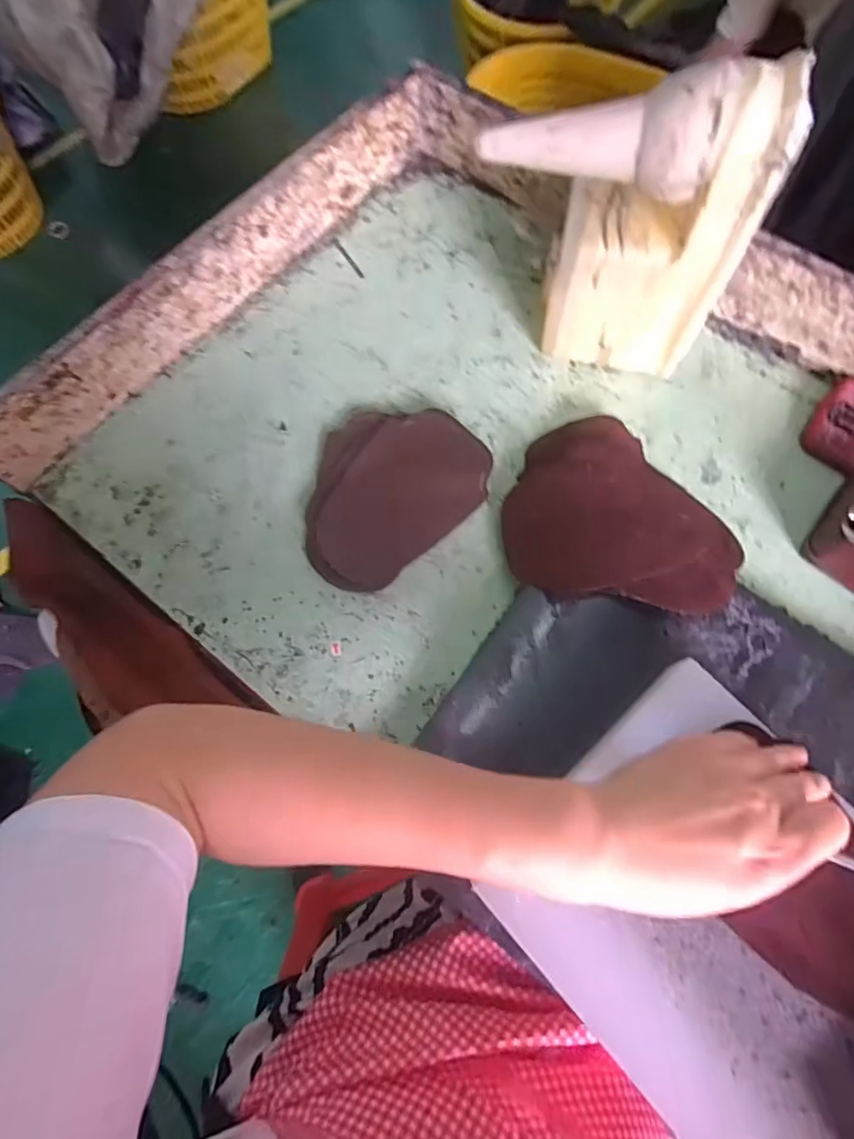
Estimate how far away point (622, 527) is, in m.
0.401
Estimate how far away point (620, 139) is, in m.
0.333
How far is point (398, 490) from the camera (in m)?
0.425
